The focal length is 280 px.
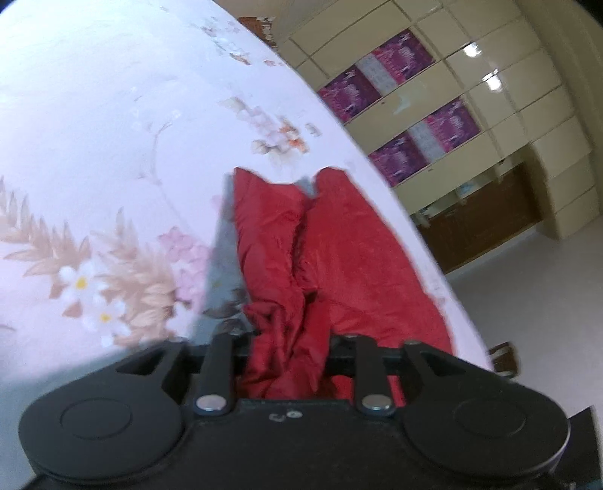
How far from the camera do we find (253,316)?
0.12 m

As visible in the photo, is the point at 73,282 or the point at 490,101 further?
the point at 490,101

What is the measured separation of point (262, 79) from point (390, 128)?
2.23 meters

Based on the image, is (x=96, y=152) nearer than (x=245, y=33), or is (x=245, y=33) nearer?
(x=96, y=152)

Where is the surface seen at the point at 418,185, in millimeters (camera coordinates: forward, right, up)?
(2455, 1158, 661)

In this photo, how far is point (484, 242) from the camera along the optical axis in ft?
9.73

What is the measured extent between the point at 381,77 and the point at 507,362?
277.9 cm

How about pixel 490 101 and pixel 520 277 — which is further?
pixel 520 277

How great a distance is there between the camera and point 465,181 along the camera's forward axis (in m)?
2.28

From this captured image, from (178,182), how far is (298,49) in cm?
261.2

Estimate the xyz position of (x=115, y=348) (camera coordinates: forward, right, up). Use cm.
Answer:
(9.0, -7.2, -3.7)

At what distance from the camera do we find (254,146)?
25.8 centimetres

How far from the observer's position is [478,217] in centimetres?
282.3

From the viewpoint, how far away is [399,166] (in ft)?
7.92

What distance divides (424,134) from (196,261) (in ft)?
8.56

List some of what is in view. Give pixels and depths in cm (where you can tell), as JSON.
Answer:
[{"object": "white floral bedsheet", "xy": [113, 151], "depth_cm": 12.7}, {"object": "brown cabinet", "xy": [486, 222], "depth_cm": 281.4}, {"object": "red quilted garment", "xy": [339, 256]}]

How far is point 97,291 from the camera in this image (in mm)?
94

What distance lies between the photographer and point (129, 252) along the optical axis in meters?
0.11
